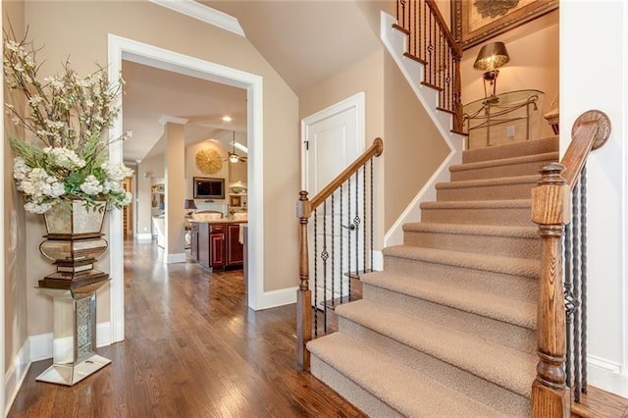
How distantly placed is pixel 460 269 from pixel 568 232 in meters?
0.76

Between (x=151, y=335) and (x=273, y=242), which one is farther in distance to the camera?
(x=273, y=242)

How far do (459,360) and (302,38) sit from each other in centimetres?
293

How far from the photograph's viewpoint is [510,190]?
2.50 m

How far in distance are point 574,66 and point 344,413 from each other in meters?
2.12

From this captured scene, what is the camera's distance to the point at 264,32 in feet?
10.6

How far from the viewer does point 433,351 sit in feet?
5.25

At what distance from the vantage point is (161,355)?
2.39 m

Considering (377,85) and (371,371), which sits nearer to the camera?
(371,371)

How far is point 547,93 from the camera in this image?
3.82m

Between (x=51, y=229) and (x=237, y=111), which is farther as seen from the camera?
(x=237, y=111)

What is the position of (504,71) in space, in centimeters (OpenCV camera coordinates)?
(259, -187, 427)

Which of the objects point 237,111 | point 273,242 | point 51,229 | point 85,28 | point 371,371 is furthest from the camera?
point 237,111

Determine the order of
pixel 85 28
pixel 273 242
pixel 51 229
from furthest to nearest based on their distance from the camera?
pixel 273 242 > pixel 85 28 > pixel 51 229

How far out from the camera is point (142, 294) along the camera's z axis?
158 inches

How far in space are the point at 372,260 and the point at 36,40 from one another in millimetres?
3130

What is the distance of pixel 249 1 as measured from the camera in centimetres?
298

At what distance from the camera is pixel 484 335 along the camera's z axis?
1.64 meters

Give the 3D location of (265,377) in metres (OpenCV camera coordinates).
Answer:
(-0.32, 1.11, 2.08)

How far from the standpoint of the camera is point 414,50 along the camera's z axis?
3096mm

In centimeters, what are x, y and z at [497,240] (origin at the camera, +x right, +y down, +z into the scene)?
(121, 21, 207)

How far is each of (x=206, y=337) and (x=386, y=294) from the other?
5.28 feet

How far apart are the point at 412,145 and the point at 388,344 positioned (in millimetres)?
1808
